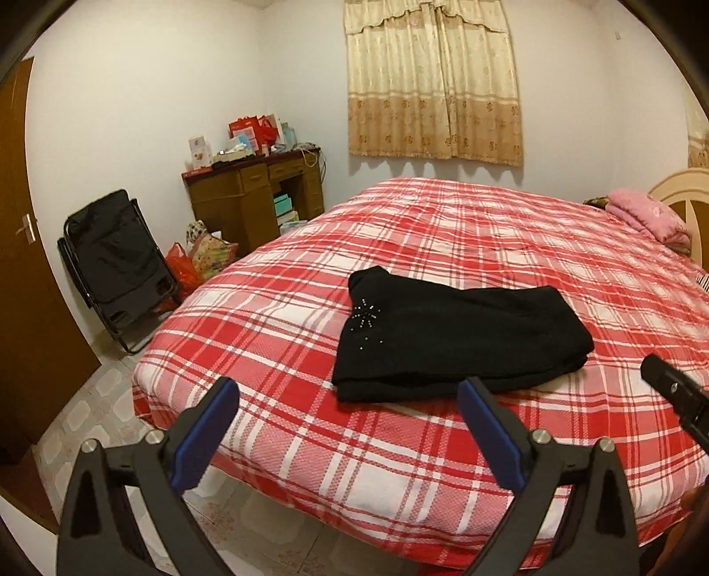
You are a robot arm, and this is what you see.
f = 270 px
Check: the bed located at (310,443) nearer than 0.3 meters to camera? Yes.
Check: the spot at (245,124) nearer than 0.82 meters to camera? No.
Check: the spot at (531,228) nearer than 0.4 meters to camera? No.
Check: the spot at (318,191) nearer than 4 meters to camera? Yes.
Check: the spot at (165,228) nearer than 2 meters to camera? Yes.
Check: the spot at (127,230) nearer than 1.8 meters to camera? Yes.
Tell me the distance from the camera to the spot at (345,343). Answer in meters. Digits only. 0.27
Could you estimate how far the spot at (307,124) is from the camera, in meters? Digits only. 2.14
